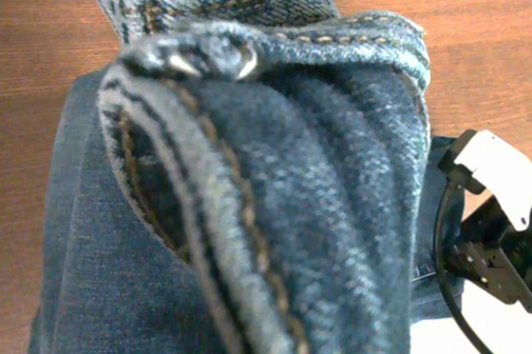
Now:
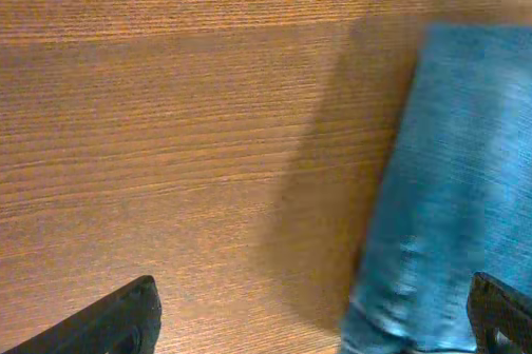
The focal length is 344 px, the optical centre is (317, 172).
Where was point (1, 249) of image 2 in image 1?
out of view
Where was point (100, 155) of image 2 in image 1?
[11, 191]
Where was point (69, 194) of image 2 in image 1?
out of view
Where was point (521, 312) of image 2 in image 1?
on the gripper
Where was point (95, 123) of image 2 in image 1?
[6, 164]
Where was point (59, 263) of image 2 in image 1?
out of view
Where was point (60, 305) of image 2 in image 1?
out of view
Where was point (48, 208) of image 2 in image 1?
out of view
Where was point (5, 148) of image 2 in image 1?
out of view
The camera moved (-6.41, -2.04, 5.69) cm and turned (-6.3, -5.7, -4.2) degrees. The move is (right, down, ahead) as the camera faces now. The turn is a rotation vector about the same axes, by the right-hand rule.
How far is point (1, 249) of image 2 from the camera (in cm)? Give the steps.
Match in image 1: out of view, so can't triangulate
Estimated depth ≈ 21.3 cm
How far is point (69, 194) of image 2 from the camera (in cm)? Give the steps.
Match in image 1: out of view, so can't triangulate
Estimated depth ≈ 21.8 cm
